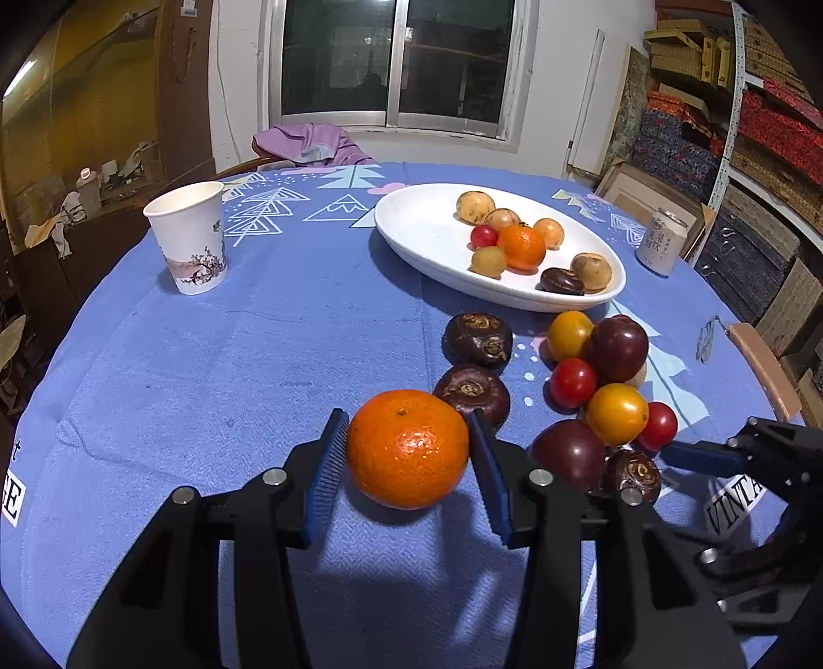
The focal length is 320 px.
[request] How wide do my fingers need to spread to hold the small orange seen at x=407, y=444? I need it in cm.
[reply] Approximately 4.3 cm.
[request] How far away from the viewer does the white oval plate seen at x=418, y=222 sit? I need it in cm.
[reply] Approximately 32.6 cm.
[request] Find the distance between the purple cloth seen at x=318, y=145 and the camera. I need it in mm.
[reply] Approximately 894 mm.
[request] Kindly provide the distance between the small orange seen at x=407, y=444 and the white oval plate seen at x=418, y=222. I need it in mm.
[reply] Approximately 279 mm.
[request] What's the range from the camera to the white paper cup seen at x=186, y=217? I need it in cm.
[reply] Approximately 18.1 cm.
